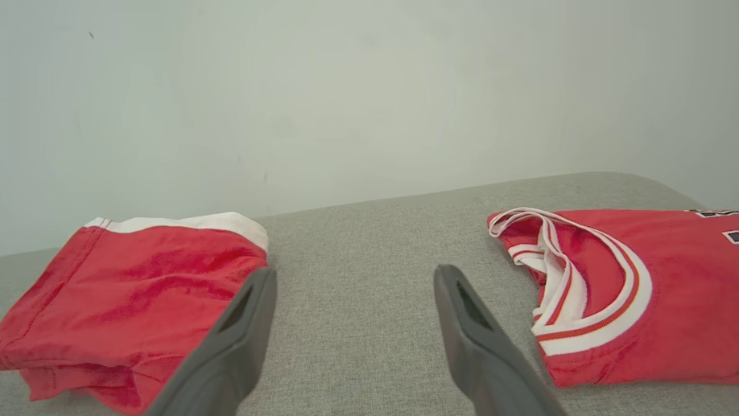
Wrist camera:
### Estimate the camera's range to point (7, 153). Give it in cm. Number only.
64.2

### How far from point (604, 380) is point (370, 349) in cm? Number only.
13.5

### Find how much deeper point (593, 230) is than point (604, 380) in this image. Give it in cm. Number only.
8.4

